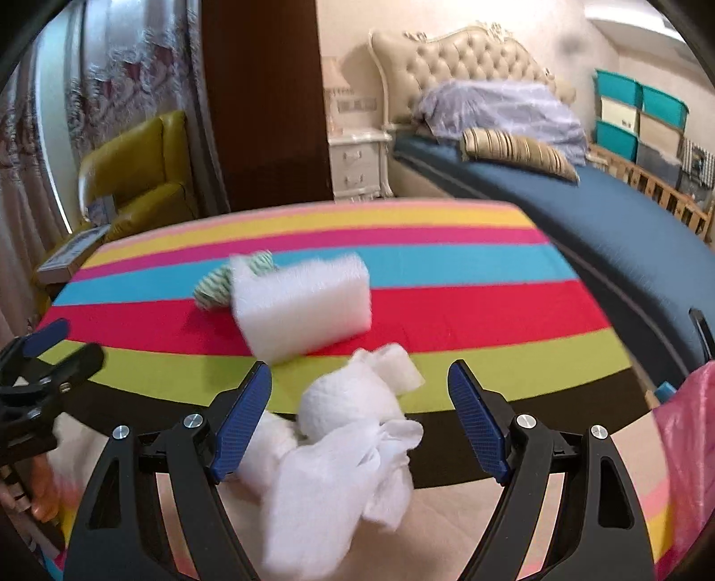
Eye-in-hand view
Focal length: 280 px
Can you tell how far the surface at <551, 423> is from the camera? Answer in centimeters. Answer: Approximately 12.6 cm.
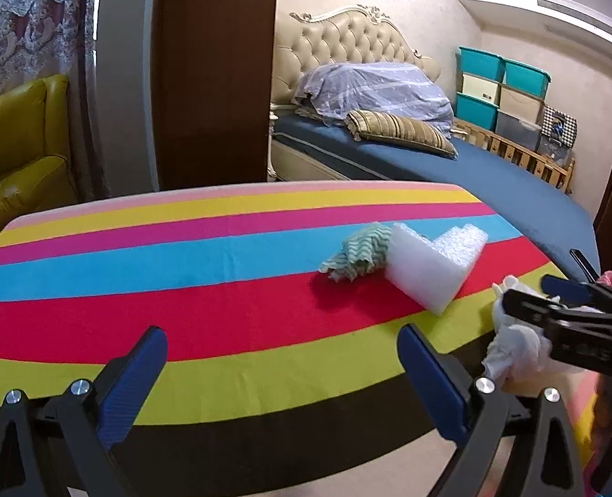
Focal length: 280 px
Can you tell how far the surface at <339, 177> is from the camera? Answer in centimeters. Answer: Approximately 134.1 cm.
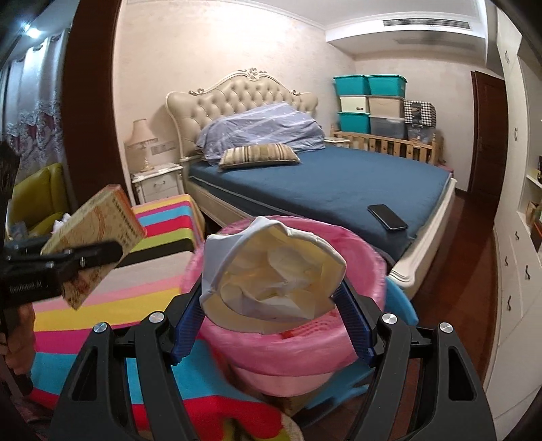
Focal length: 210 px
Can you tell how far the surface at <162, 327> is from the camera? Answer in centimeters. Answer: Approximately 6.8 cm.
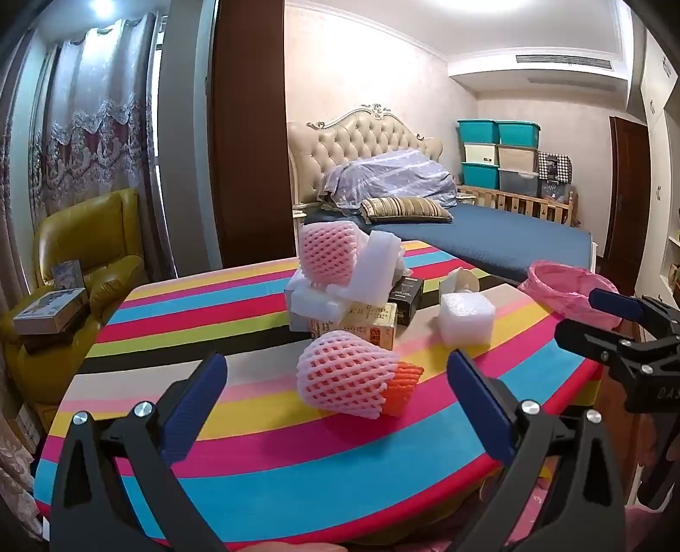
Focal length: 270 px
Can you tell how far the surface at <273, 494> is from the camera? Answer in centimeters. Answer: Approximately 14.9 cm.
